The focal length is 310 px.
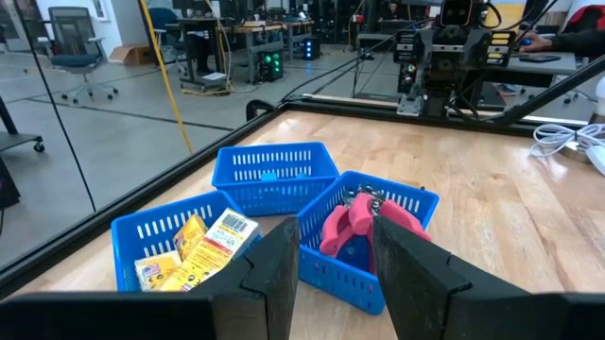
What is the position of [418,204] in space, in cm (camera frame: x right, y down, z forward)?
(12.7, 3.4, 34.2)

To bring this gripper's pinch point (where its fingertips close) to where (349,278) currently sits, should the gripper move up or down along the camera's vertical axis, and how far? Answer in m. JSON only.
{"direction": "down", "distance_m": 0.069}

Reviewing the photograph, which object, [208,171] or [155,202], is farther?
[208,171]

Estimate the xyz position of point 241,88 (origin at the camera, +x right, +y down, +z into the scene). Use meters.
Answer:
(-1.028, -1.393, 4.953)

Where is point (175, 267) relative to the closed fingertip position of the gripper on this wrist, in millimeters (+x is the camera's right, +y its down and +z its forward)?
(-130, 67, 172)

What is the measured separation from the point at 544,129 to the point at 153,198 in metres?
0.710

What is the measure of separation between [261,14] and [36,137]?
3939 millimetres

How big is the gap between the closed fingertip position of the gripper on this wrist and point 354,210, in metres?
0.167

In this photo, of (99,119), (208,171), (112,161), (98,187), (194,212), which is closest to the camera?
(194,212)

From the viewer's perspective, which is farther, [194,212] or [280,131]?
[280,131]

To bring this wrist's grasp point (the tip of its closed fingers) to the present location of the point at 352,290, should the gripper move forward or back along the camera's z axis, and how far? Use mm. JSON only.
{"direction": "forward", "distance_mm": 159}

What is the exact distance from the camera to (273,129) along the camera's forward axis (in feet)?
2.269

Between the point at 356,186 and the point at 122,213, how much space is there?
0.304 meters

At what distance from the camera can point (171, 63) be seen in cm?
608.4

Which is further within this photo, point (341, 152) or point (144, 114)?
point (144, 114)

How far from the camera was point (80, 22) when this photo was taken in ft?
14.676

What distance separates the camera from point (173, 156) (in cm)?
263.6

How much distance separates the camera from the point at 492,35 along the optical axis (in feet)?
1.576

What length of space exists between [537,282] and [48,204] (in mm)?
2588

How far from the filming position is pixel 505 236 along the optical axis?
1.199 feet

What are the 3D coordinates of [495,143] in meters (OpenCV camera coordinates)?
(0.391, -0.064, 0.623)

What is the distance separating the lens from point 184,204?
33.3 centimetres

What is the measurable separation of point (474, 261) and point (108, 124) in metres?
3.943

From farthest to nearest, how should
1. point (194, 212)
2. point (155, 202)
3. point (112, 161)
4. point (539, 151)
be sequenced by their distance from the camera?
point (112, 161) → point (539, 151) → point (155, 202) → point (194, 212)

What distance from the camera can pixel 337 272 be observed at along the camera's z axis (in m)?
0.265

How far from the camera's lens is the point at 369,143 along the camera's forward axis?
62.3cm

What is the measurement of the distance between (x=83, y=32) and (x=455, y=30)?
5677 millimetres
